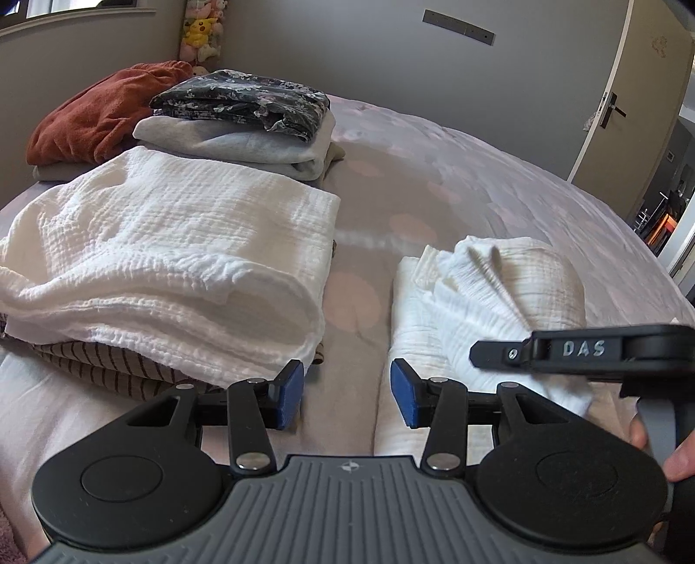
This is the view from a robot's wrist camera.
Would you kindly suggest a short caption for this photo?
Gripper facing piles of folded laundry
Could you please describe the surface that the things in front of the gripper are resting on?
They are resting on what looks like a bed with a pale, patterned cover.
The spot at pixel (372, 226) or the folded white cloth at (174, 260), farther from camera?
the spot at pixel (372, 226)
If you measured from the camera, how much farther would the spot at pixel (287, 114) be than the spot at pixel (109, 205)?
0.083 metres
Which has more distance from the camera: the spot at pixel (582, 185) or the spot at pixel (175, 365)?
the spot at pixel (582, 185)
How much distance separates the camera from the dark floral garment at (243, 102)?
0.318 metres
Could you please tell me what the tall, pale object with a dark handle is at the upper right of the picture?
A door
